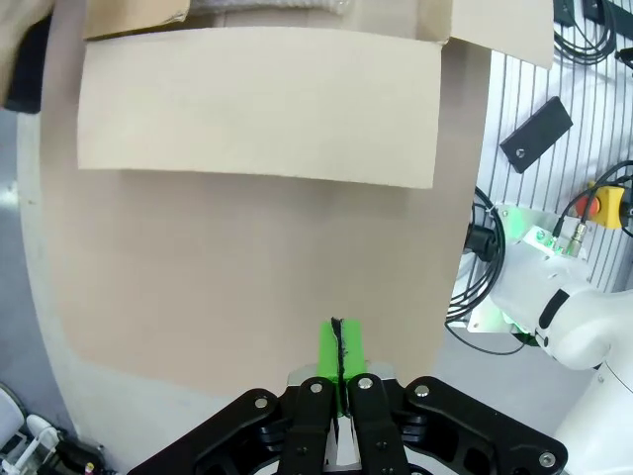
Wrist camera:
So how far away from us is the point at 47,223 in this picture in m? Roughly is fine. Reply in plain English. It's about 0.38 m away.
I'd like the distance from the camera to the point at 182,369. Use m. Roughly is fine. Reply in plain English. Depth: 0.44 m.
How far apart are the point at 394,277 and the point at 159,325 in real space, point to point in m? Roughly is fine. Reply in plain English. About 0.30 m, straight-line.
Please tell me the depth of the point at 298,323 as seen from the camera. Use m. Roughly is fine. Reply in plain English. Maybe 0.44 m.
Depth to the point at 394,277, please. Use m. Roughly is fine. Reply in plain English. 0.44 m or so.
